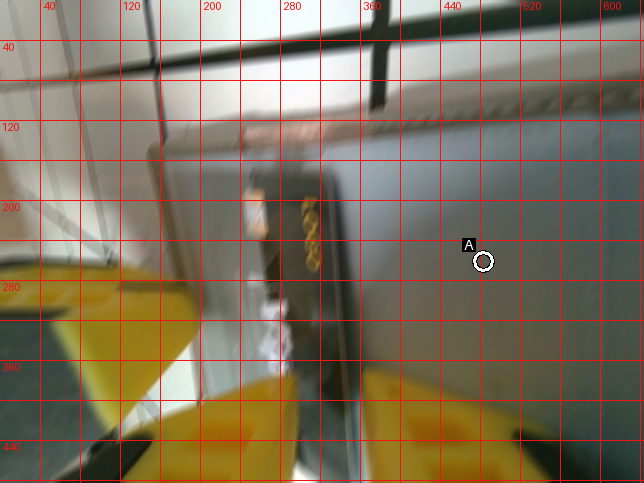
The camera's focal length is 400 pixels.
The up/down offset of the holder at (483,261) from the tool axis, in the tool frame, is 41 mm up.
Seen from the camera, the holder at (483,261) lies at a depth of 65 mm.
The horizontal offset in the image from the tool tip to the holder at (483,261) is 24 mm right.
